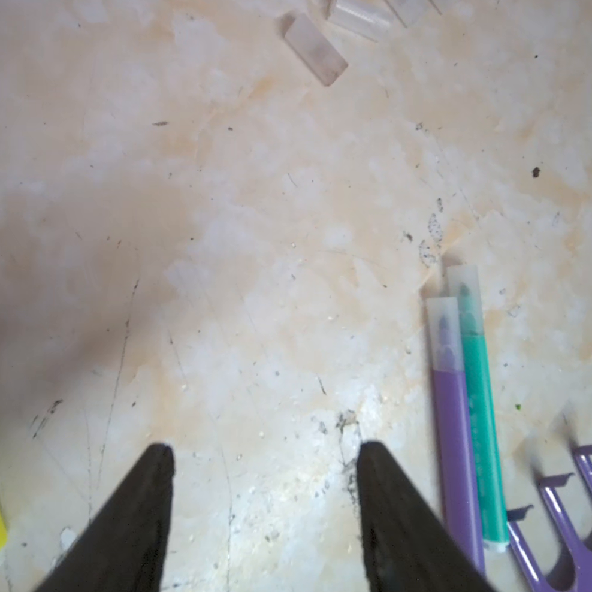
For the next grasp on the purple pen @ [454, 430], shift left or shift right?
right

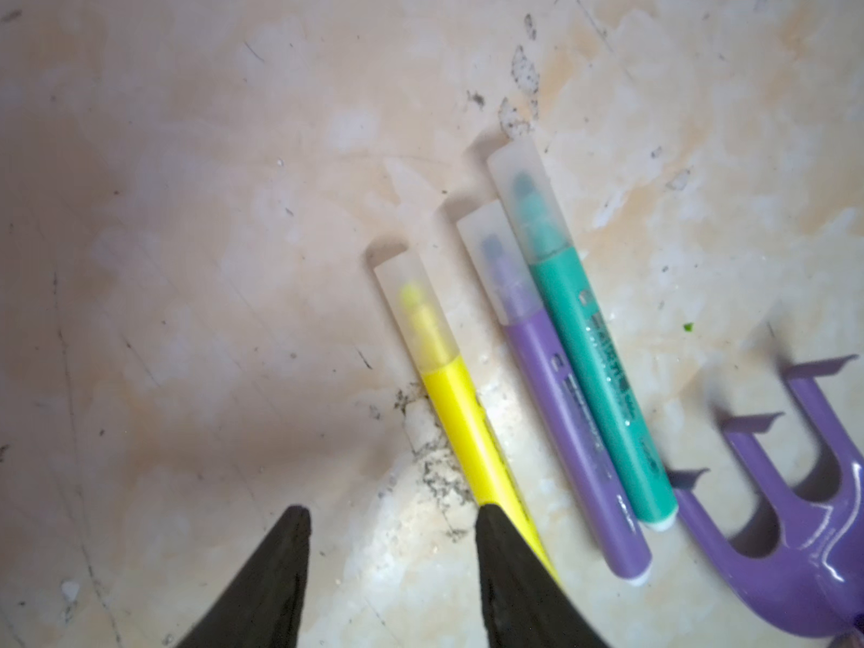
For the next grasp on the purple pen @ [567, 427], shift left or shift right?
right

